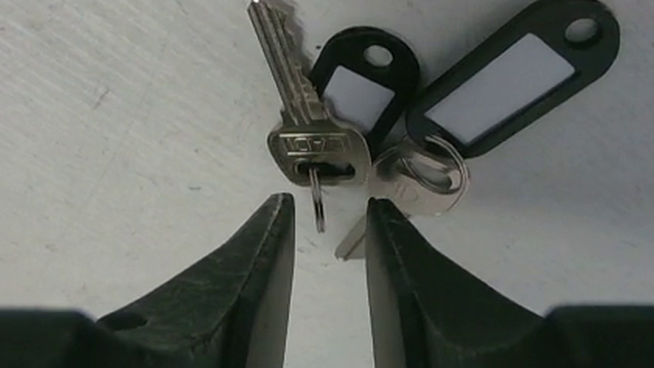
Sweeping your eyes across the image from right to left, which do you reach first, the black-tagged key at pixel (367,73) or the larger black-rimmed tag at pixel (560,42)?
the larger black-rimmed tag
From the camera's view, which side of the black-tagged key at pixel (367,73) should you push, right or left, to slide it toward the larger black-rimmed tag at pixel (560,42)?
left
